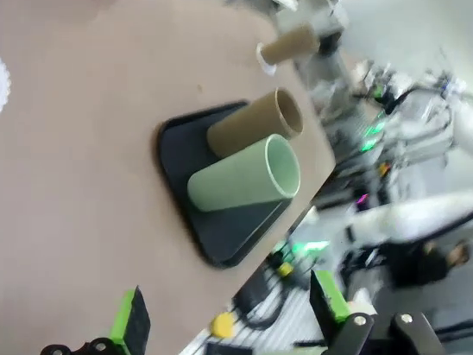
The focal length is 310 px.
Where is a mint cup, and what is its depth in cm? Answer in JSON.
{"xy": [260, 173], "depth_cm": 38.2}
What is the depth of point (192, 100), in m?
0.555
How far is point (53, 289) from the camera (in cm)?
27.4
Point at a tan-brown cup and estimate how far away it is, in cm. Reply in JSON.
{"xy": [274, 114], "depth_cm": 46.1}
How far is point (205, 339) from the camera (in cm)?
60.7
